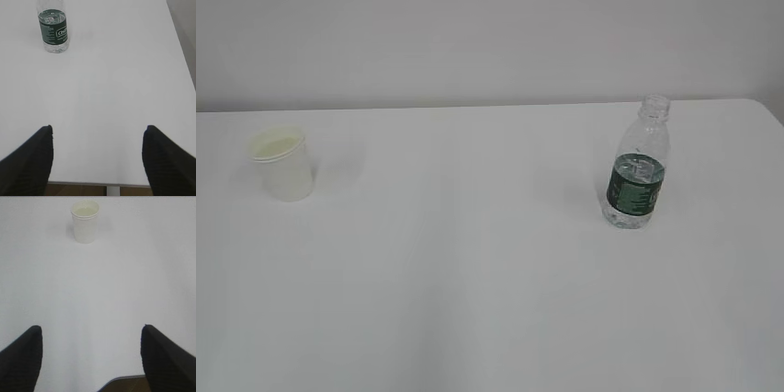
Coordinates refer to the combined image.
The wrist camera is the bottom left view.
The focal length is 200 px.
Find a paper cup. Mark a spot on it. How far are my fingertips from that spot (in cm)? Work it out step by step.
Where the fingertips would meet: pixel (91, 340), depth ≈ 12.0 cm
Paper cup: pixel (85, 220), depth ≈ 46.7 cm
Forward = object depth - fingertip depth = 46.7 - 12.0 = 34.7 cm
Right of the fingertips ≈ -0.8 cm
Down from the fingertips ≈ -18.6 cm
Straight-line distance = √(forward² + right² + down²) = √(34.7² + (-0.8)² + (-18.6)²) = 39.4 cm
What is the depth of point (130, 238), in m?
0.55
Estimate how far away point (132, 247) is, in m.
0.52
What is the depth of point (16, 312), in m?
0.39
